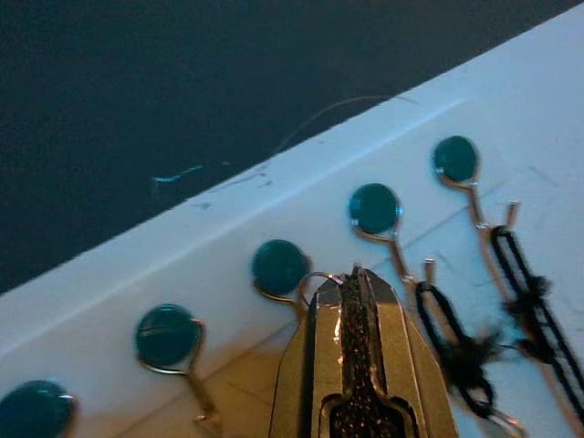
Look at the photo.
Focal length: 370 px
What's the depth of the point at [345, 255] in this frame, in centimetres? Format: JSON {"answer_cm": 13.2}
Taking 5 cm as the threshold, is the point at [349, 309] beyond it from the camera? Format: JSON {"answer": true}
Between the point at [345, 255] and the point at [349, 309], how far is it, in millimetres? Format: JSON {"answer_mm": 48}
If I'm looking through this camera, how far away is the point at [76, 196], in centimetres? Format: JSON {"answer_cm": 11.5}
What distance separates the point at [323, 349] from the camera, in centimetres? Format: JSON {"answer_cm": 7.4}
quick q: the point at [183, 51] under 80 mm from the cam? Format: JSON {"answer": false}
